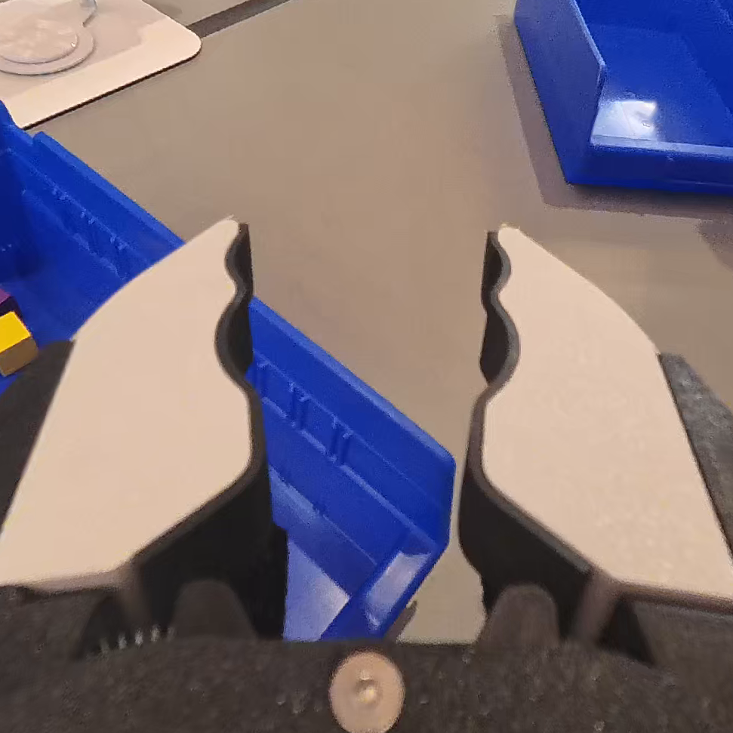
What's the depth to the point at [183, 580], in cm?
Approximately 7.1 cm
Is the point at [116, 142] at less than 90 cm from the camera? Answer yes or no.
Yes
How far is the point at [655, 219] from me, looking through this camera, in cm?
Approximately 44.4 cm
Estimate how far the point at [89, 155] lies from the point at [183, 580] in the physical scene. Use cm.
Approximately 42.6 cm
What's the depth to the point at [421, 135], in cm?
Approximately 46.9 cm
